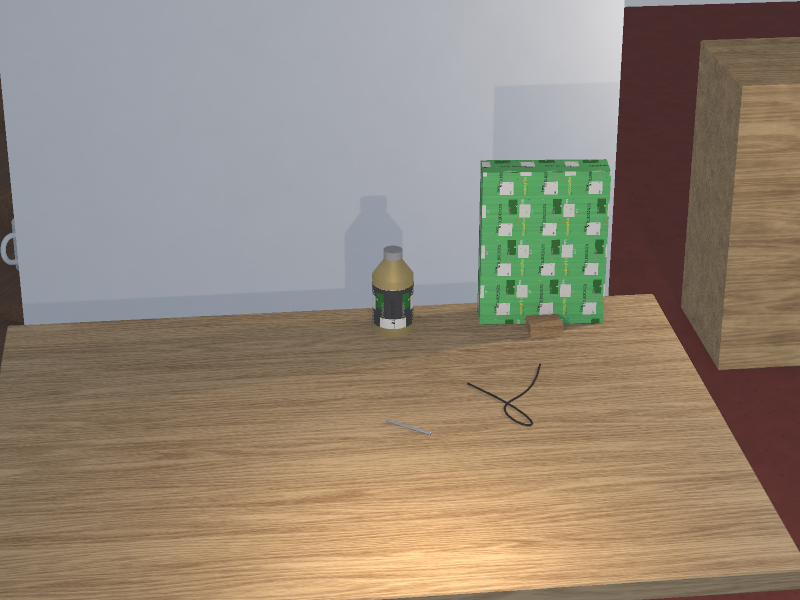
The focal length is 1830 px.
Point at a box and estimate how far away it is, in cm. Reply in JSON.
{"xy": [543, 240], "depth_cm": 285.5}
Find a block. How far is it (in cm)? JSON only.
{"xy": [544, 326], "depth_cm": 286.6}
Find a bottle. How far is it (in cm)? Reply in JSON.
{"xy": [392, 295], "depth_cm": 284.2}
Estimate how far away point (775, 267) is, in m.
4.405
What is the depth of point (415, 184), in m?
3.262
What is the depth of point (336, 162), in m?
3.226
